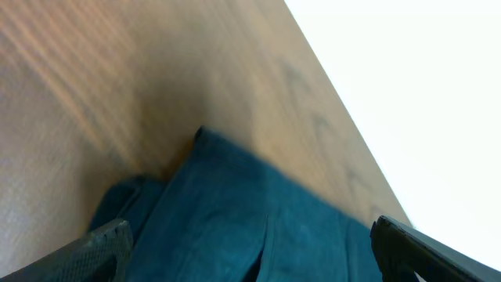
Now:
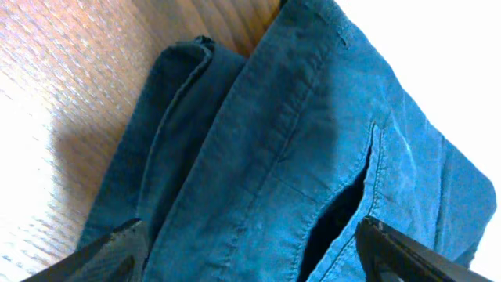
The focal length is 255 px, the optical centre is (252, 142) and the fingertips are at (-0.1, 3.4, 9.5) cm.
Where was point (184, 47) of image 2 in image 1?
[123, 185]
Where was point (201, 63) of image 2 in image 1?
[134, 194]
